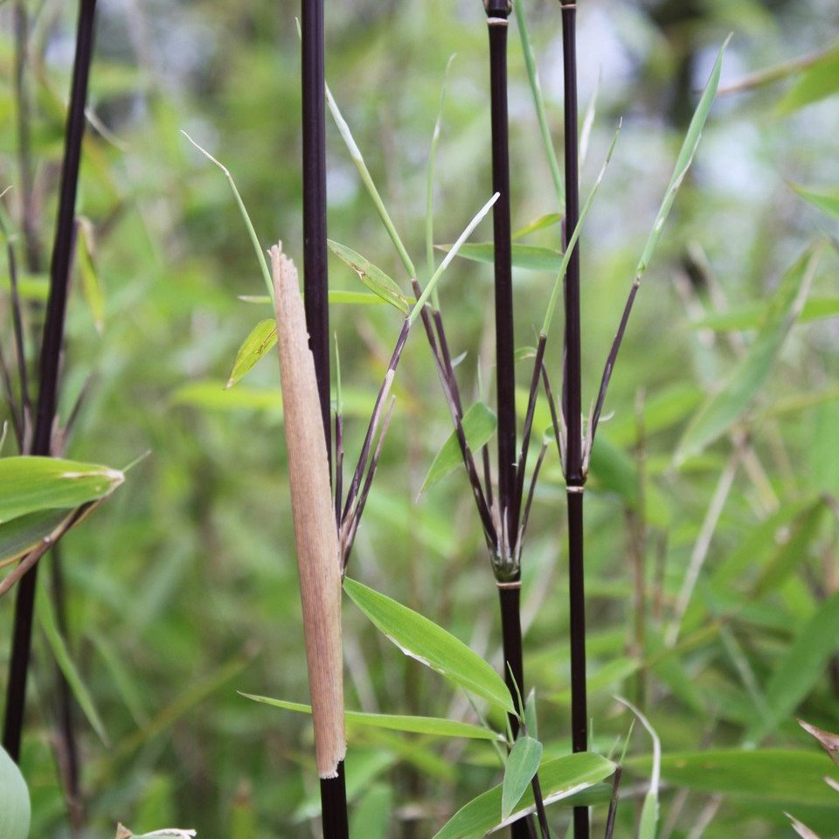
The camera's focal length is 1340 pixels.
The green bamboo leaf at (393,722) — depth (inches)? 18.1
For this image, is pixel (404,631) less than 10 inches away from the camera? no
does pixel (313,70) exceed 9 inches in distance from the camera yes
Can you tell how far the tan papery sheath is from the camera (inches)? 16.0
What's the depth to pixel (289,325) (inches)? 16.1
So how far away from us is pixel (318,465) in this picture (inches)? 16.0
